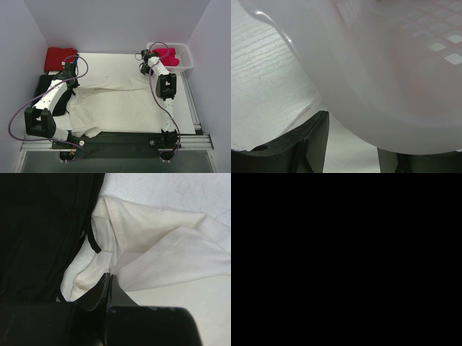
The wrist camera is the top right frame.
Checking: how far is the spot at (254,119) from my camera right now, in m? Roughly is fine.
approx. 0.17 m
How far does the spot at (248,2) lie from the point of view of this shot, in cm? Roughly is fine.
approx. 12 cm
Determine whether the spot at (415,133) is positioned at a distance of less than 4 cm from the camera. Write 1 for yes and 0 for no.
0
